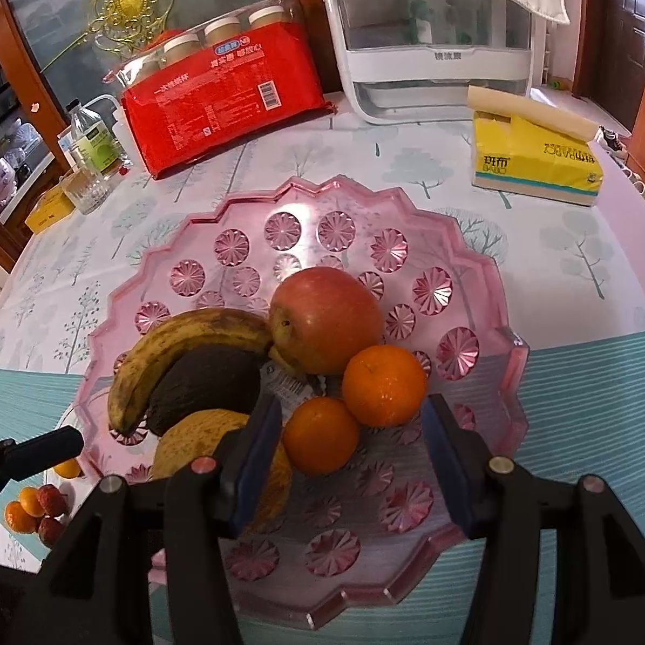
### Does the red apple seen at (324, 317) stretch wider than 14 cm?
No

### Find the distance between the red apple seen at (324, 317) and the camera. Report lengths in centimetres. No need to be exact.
18

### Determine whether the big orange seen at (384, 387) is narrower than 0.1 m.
Yes

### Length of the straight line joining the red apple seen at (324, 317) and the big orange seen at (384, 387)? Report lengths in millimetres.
50

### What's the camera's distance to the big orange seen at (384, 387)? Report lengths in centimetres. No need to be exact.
16

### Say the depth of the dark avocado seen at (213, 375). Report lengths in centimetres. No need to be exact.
18

